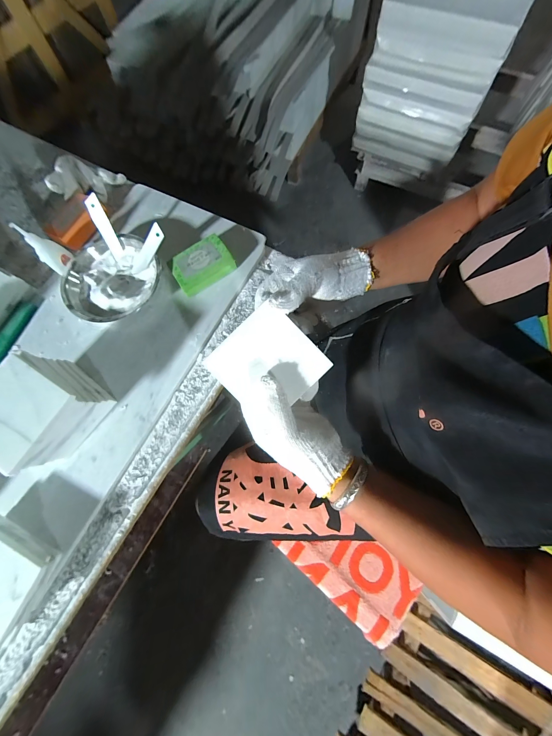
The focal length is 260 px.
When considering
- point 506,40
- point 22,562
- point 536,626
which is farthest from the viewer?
point 506,40

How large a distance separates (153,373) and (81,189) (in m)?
0.391

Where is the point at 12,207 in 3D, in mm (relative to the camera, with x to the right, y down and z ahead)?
(-499, -303, 485)

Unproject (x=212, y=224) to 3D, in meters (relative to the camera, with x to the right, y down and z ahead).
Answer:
(-0.112, -0.252, 0.451)

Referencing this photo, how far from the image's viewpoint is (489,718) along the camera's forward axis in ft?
2.565

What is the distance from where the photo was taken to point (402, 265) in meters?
0.322

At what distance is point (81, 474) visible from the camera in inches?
13.82

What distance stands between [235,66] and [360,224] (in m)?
0.935

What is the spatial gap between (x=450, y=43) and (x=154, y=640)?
2.454 m

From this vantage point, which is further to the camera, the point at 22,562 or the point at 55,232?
the point at 55,232

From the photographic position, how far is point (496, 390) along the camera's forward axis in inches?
6.53

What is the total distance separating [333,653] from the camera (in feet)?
3.044

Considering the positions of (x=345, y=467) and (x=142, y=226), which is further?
(x=142, y=226)

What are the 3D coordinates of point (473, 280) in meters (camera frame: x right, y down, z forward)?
(0.156, -0.069, 0.203)

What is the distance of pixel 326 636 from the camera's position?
3.081ft

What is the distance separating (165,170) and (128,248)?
1.258 m

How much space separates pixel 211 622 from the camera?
3.197ft

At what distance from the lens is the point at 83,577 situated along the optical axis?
331 mm

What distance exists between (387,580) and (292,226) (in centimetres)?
157.3

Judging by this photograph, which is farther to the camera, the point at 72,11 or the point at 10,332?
the point at 72,11

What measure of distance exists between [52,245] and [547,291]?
22.74 inches

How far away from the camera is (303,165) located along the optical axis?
1.623m

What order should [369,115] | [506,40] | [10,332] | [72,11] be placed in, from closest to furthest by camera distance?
[10,332]
[506,40]
[369,115]
[72,11]
